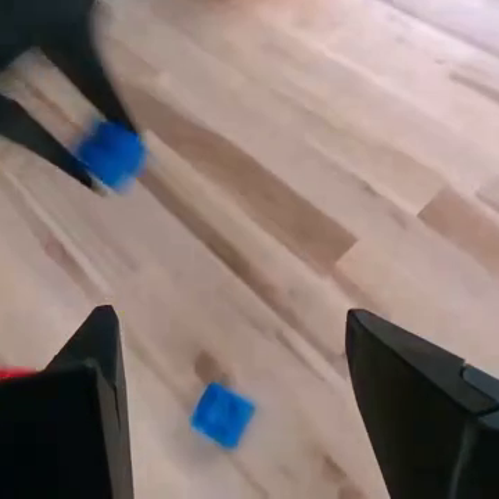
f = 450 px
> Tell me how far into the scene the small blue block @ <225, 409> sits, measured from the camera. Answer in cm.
29.9
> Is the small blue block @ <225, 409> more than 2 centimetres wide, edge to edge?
Yes.
